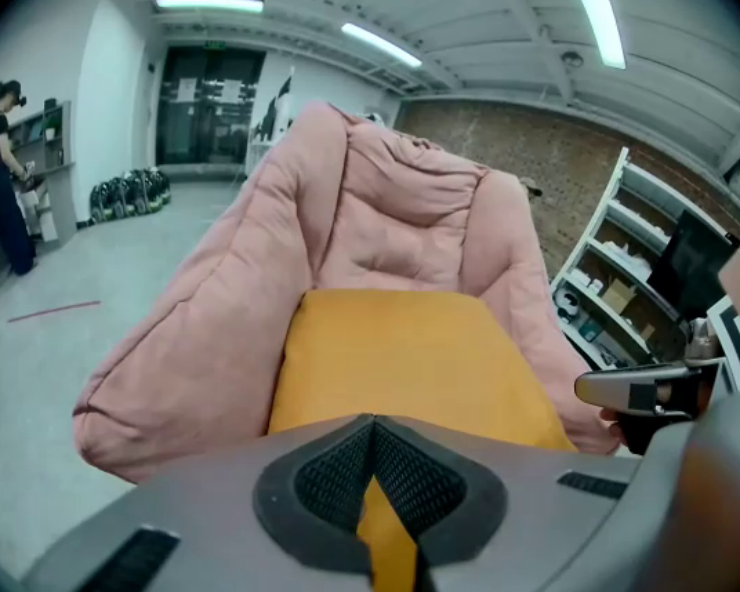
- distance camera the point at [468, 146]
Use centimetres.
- ~297.6 cm.
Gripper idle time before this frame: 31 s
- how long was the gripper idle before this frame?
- The gripper was idle for 31 s before this frame.
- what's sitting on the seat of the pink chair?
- A flat orange-yellow cushion is on the seat of the pink chair.
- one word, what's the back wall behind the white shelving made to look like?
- Brick
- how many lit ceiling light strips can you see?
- Three
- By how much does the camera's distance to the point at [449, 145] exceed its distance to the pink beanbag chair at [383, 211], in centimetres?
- ~279.9 cm.
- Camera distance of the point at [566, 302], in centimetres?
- ~175.1 cm.
